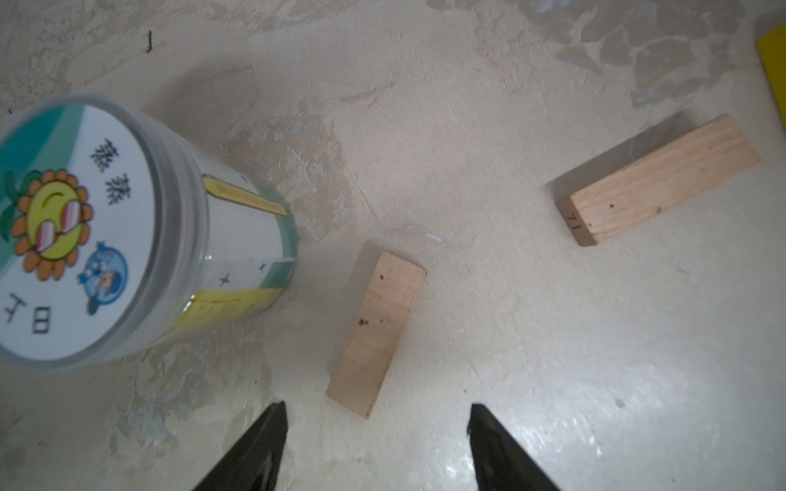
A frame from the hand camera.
In the wrist-mounted camera's picture, how far above or below the tool's aim does the round tin near (x=85, y=229) appear?
1. up by 52 mm
2. down by 52 mm
1
How far forward until the jaws are level with the round tin near (x=85, y=229)?
15 mm.
The round tin near (x=85, y=229) - right of the hand or not?
1. Yes
2. No
2
how far is the tan bar near (x=377, y=334) in front of gripper along the direction its pointing
1. 11 mm
2. 21 mm
3. 42 mm
3
